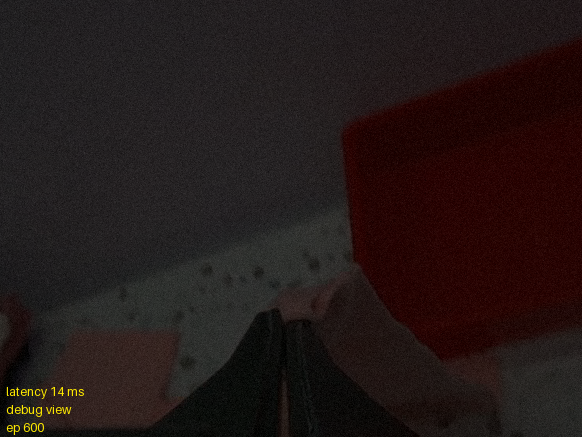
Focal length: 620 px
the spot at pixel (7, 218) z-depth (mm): 769
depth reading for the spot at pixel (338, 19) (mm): 599
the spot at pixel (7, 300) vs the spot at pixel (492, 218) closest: spot at pixel (492, 218)
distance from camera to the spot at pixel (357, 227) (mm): 576
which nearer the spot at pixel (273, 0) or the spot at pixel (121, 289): spot at pixel (273, 0)
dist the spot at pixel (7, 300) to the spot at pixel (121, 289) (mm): 140
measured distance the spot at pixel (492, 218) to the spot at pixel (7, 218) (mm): 579
